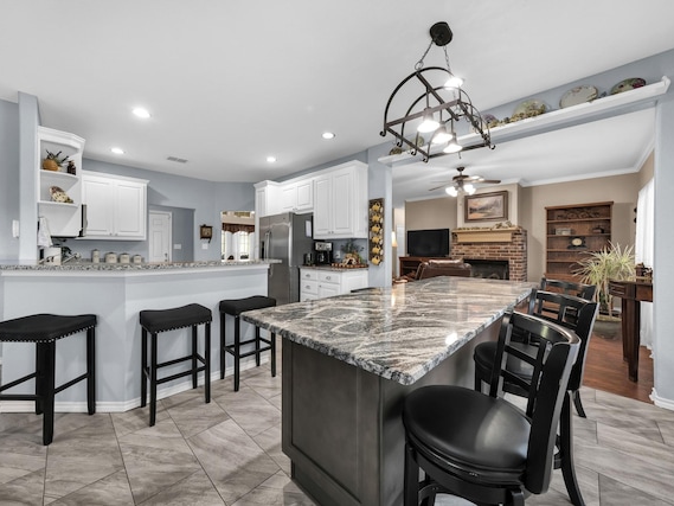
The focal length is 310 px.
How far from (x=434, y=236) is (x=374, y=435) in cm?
736

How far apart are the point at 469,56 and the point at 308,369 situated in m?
2.47

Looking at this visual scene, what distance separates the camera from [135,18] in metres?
1.88

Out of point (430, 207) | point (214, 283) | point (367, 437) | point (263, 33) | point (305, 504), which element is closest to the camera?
point (367, 437)

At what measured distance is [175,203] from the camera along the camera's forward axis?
221 inches

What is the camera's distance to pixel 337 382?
119 cm

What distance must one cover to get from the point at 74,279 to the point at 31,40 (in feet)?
5.53

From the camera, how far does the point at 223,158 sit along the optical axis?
4702 mm

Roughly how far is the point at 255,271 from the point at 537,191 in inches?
258

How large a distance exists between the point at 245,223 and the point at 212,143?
4.17 m

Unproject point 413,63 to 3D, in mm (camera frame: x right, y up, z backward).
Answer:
(584, 1460, -2411)

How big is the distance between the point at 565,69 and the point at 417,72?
1855 millimetres

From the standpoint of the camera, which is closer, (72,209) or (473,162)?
(72,209)

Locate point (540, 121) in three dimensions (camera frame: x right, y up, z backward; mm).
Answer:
(1781, 1157, -2815)

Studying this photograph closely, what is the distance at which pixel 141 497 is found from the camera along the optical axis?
1.38m

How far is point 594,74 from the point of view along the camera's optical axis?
103 inches

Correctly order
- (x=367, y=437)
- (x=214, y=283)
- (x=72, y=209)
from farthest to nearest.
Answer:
(x=72, y=209) → (x=214, y=283) → (x=367, y=437)

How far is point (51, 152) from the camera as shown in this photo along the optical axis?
3077mm

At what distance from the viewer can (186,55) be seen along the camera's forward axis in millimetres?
2247

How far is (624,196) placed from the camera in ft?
19.3

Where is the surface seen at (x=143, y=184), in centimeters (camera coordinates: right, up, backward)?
(-319, 113, -490)

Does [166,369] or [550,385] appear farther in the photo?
[166,369]

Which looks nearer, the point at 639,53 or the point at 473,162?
the point at 639,53
